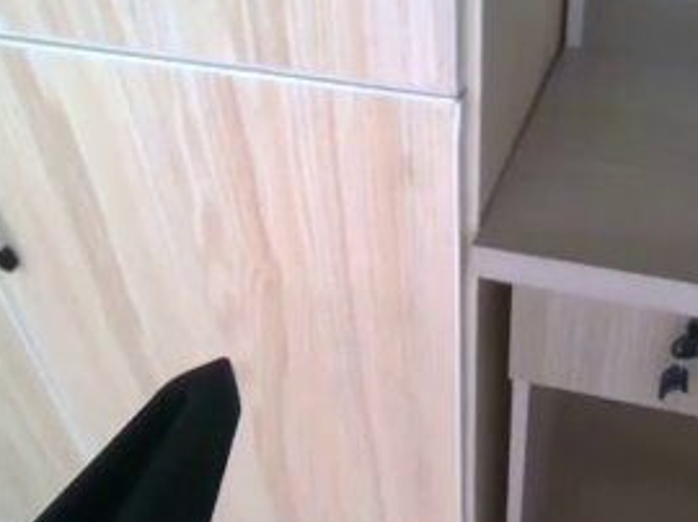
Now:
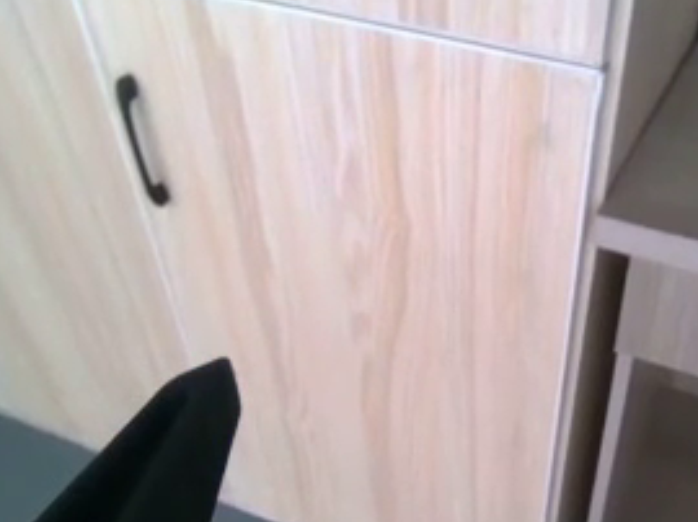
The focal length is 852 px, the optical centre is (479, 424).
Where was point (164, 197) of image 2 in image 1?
[12, 261]
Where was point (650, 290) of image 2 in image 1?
[537, 316]
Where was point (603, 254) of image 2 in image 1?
[485, 284]
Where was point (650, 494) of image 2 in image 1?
[567, 505]
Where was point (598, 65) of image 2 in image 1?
[454, 94]
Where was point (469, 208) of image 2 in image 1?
[339, 247]
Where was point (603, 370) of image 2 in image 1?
[500, 398]
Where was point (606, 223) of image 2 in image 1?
[483, 253]
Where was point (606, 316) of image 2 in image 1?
[497, 342]
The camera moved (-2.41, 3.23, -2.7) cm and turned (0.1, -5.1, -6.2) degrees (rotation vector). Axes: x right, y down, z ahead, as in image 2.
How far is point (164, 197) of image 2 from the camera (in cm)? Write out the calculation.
Match in image 1: (12, 261)
Lens distortion: small
With the camera's turn undone = (12, 261) rotated by (-0.1, 5.1, 6.2) degrees = (125, 226)
Shift in x = 125 − 164 = -39 px
Pixels from centre = 125 − 479 = -354 px
Depth = (focal length × move right − pixels from centre × move ahead) ÷ shift = (852 × (-2.41) − (-354) × (-2.7)) ÷ (-39) = (-2053.32 − 955.8) ÷ (-39) = -3009.12 ÷ (-39) = 77.2 cm
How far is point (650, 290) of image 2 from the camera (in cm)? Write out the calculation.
Match in image 1: (537, 316)
Lens distortion: small
With the camera's turn undone = (537, 316) rotated by (-0.1, 5.1, 6.2) degrees = (625, 327)
Shift in y = 327 − 290 = 37 px
Pixels from centre = 327 − 424 = -97 px
Depth = (focal length × move down − pixels from centre × move ahead) ÷ shift = (852 × 3.23 − (-97) × (-2.7)) ÷ 37 = (2751.96 − 261.9) ÷ 37 = 2490.06 ÷ 37 = 67.3 cm
